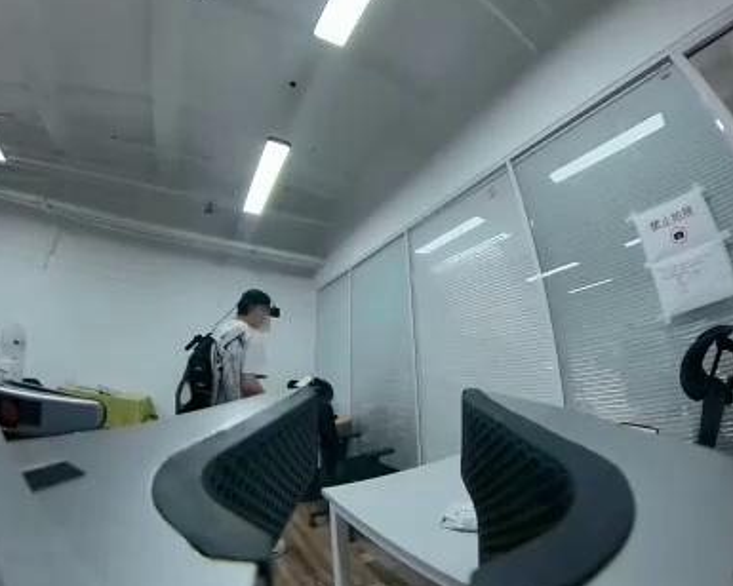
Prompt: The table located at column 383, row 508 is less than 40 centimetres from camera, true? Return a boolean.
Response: false

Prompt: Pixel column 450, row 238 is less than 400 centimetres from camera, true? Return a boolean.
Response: true

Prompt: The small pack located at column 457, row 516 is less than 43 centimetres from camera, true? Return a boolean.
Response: false

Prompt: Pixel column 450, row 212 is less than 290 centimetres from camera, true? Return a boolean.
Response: true

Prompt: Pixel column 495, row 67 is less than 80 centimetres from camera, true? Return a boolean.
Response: false

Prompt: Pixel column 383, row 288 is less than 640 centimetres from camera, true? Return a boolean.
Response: true

